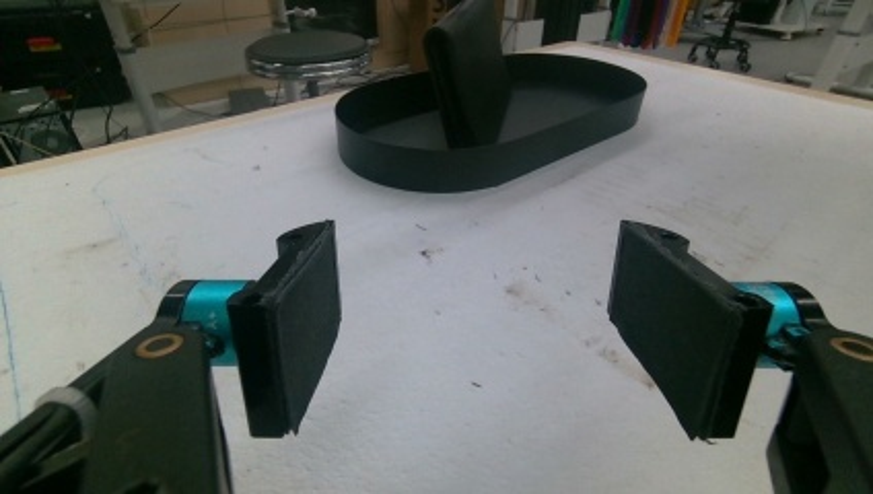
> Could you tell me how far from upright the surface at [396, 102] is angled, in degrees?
18
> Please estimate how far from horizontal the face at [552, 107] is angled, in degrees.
0
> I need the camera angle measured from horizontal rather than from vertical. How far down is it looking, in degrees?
36
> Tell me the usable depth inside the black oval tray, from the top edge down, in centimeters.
2.9
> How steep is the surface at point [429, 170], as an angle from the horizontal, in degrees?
86
